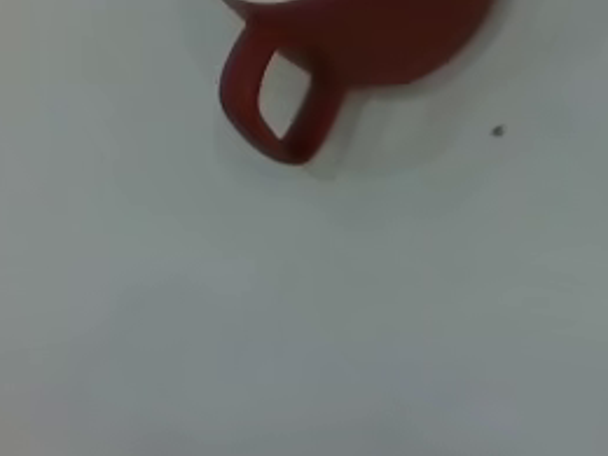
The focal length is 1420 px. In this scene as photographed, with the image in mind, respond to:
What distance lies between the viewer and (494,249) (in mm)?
488

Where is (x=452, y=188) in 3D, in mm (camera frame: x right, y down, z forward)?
(52, -14, 500)

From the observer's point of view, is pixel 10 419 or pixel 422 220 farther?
pixel 10 419

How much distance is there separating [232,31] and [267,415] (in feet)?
0.501

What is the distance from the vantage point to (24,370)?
575mm

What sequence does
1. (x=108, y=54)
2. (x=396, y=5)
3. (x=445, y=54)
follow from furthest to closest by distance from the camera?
(x=108, y=54)
(x=445, y=54)
(x=396, y=5)

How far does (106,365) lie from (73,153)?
91mm

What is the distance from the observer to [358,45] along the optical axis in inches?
18.26

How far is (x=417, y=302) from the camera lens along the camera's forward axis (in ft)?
1.631

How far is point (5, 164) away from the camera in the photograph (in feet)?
1.980

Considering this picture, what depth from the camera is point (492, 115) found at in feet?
1.639

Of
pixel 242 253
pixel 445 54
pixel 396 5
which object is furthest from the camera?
pixel 242 253

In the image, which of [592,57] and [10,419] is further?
[10,419]

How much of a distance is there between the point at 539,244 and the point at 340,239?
77 millimetres

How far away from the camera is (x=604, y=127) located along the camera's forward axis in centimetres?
47.8

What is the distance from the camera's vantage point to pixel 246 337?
0.528 m

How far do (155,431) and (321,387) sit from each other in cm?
7.2

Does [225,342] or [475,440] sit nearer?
[475,440]

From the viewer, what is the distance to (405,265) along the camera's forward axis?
1.650 ft

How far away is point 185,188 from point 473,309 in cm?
13.3

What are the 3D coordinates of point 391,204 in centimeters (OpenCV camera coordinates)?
(3.2, -0.8, 51.1)

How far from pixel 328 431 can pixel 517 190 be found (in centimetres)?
10.8

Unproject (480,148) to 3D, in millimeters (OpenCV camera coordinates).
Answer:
(62, -28, 499)
